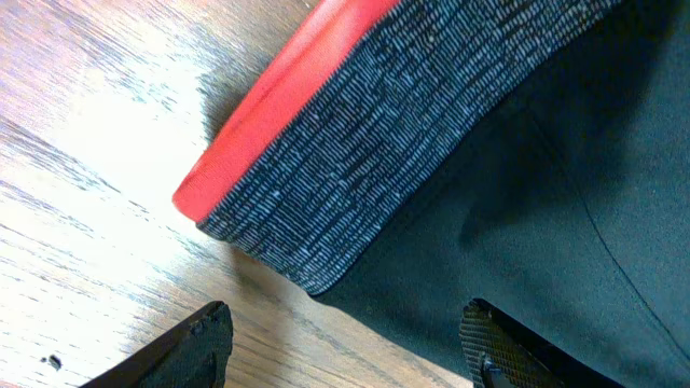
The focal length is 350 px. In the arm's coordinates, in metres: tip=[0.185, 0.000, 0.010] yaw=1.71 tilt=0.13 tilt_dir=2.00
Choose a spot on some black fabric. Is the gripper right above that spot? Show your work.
Black fabric: pixel (399, 75)
Where the gripper would land: (342, 300)
Offset right in the picture ~ 0.013 m
Offset up in the picture ~ 0.062 m
Picture right, in the arm's axes = (cos(yaw), sin(yaw)) = (cos(1.71), sin(1.71)) = (-0.139, 0.990)
Picture up, in the arm's axes = (-sin(yaw), cos(yaw)) = (-0.990, -0.139)
Move = offset right * picture right + offset up * picture up = 0.013 * (-0.139, 0.990) + 0.062 * (-0.990, -0.139) = (-0.063, 0.004) m
Target = tip + move = (0.185, 0.000) + (-0.063, 0.004) = (0.122, 0.004) m
Distance to move = sqrt((-0.063)**2 + 0.004**2) = 0.063 m
Lined up (within 0.02 m)? 0.063 >= 0.02, so no
